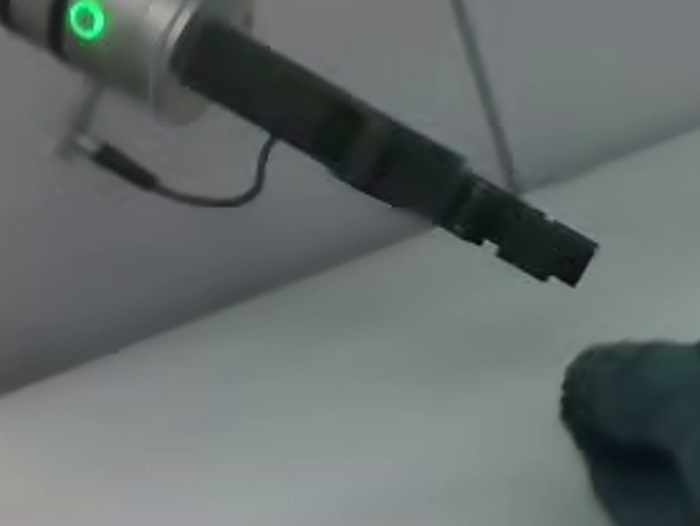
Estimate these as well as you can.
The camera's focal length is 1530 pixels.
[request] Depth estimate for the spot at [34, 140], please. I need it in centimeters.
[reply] around 82.8 centimeters
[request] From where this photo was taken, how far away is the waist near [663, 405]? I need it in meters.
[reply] around 0.531 meters
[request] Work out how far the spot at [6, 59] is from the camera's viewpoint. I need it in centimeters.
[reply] around 81.0 centimeters
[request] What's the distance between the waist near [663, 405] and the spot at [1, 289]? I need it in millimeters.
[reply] around 440 millimeters
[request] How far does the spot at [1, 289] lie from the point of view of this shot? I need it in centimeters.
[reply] around 85.1 centimeters
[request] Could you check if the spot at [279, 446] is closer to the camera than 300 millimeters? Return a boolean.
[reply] false
